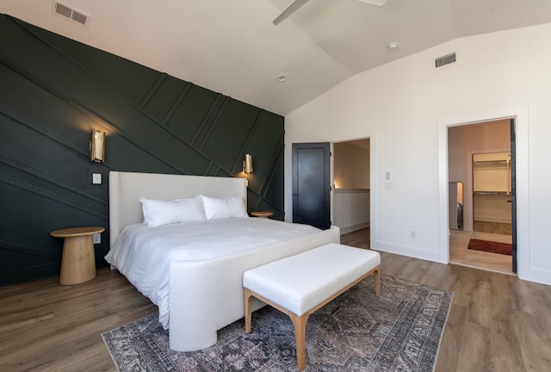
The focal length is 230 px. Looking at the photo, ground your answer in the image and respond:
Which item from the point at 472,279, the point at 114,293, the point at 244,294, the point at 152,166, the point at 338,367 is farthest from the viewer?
the point at 152,166

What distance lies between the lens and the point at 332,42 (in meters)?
3.36

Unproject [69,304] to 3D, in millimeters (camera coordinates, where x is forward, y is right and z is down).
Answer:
(2061, -1843, 1058)

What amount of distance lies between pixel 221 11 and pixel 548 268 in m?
4.72

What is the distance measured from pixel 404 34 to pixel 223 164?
11.0 ft

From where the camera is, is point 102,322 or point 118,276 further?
point 118,276

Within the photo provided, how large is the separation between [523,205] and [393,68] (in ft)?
8.57

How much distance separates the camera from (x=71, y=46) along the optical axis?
2693 mm

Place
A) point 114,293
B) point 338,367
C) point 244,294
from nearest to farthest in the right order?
point 338,367
point 244,294
point 114,293

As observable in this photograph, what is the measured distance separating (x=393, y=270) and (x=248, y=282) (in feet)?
7.27

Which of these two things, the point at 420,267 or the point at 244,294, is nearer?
the point at 244,294

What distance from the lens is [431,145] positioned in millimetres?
3424

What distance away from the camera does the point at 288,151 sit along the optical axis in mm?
5285

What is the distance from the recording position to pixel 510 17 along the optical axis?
2.63m

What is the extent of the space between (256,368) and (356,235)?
4.23 metres

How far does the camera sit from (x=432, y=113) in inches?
135

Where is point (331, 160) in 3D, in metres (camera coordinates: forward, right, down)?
(4.64, 1.13, -0.51)

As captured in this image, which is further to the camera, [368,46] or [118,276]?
[368,46]

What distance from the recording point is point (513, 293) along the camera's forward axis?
7.65 feet

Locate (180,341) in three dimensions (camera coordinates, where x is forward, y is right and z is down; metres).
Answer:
(1.46, -0.60, 0.98)

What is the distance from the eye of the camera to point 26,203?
2465mm

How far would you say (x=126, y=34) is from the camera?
2732 millimetres

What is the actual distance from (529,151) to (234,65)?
13.0 feet
